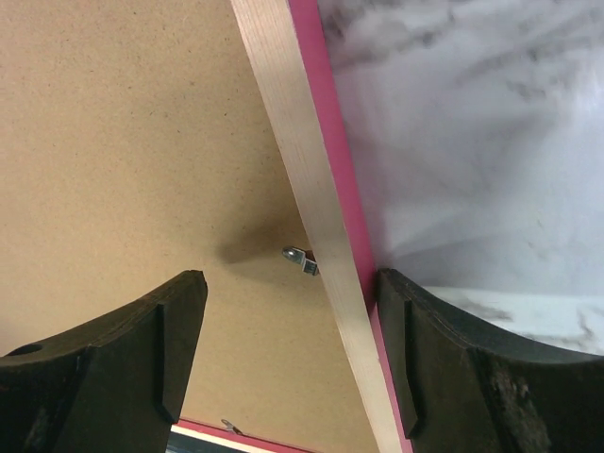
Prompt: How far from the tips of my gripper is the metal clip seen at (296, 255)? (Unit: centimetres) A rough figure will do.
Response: 1 centimetre

